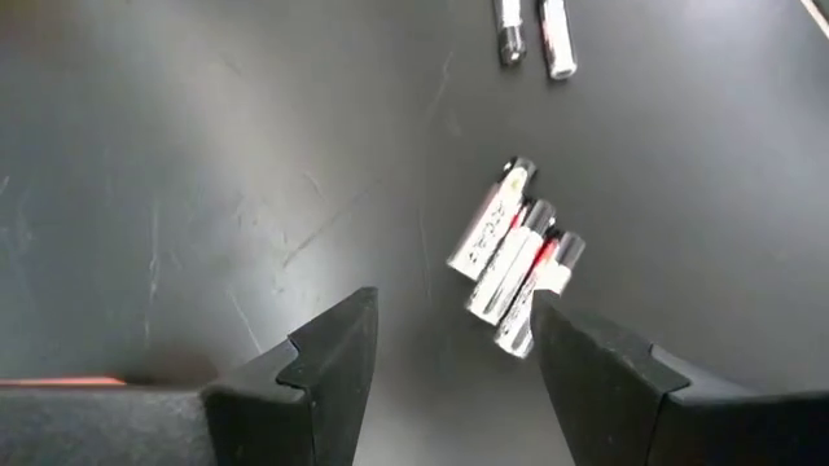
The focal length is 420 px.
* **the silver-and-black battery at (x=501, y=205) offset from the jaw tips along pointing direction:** 7.6 centimeters
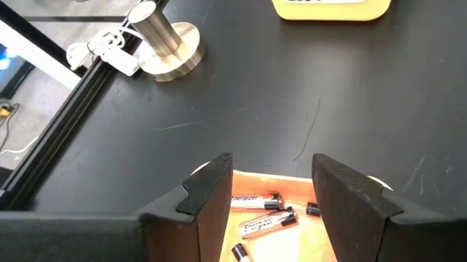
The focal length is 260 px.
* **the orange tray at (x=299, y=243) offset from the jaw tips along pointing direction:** 8.0 centimeters
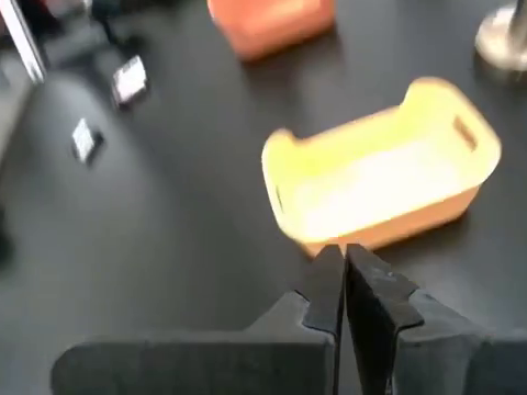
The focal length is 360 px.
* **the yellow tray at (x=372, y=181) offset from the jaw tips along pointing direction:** 20.1 centimeters
